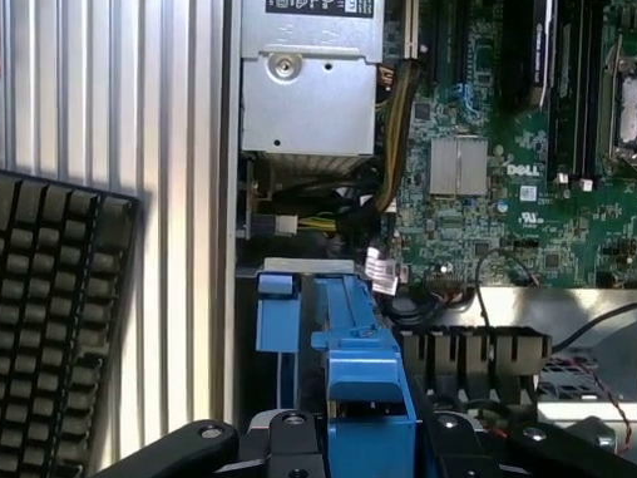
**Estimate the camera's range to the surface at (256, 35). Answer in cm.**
22.7

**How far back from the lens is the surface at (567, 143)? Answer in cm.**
36.4

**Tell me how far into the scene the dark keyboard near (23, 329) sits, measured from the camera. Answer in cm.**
36.5

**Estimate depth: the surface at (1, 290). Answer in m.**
0.363

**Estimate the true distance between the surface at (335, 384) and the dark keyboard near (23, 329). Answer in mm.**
333

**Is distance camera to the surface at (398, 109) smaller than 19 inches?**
Yep.

